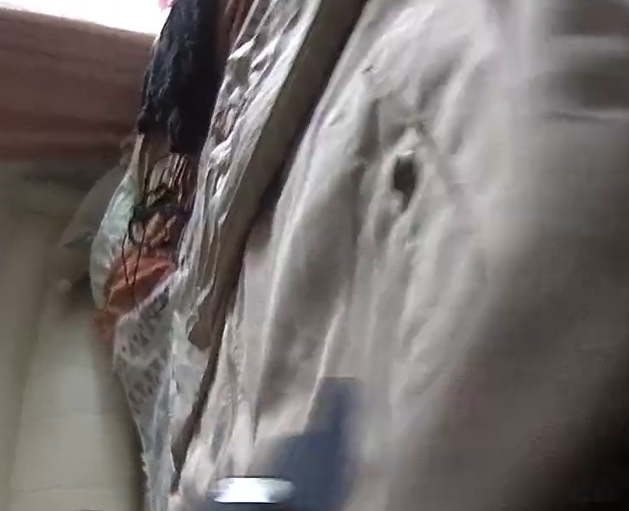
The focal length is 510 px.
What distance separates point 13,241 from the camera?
168.3 cm

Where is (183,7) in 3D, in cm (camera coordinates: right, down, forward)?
(-29.1, -50.2, 94.7)

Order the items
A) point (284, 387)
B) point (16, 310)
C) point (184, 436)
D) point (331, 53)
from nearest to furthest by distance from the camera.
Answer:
point (284, 387) → point (331, 53) → point (184, 436) → point (16, 310)

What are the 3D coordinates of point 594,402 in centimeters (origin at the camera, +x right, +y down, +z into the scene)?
(3.8, 2.1, 6.1)

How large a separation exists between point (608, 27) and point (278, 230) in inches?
9.94

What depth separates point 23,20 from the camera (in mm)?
1376

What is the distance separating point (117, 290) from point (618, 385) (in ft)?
4.085

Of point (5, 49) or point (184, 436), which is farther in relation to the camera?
point (5, 49)

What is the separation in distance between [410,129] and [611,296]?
0.113 m

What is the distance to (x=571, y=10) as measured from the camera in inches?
3.19

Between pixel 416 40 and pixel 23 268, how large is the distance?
180.2 cm

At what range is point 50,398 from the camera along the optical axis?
1.274 m

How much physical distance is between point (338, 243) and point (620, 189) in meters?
0.145

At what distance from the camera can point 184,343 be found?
2.365ft

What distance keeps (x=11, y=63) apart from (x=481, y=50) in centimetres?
185.2

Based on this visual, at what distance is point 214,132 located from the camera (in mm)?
717

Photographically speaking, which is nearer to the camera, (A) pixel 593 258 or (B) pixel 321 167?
(A) pixel 593 258

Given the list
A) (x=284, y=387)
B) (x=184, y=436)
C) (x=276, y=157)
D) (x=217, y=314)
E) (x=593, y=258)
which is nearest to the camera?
(x=593, y=258)

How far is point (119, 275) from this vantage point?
118.7 centimetres

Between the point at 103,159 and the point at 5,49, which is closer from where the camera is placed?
the point at 5,49

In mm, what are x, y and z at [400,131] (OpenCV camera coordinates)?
(29, -43, 172)

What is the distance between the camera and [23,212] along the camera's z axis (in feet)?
5.919

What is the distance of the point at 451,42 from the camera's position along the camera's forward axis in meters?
0.148
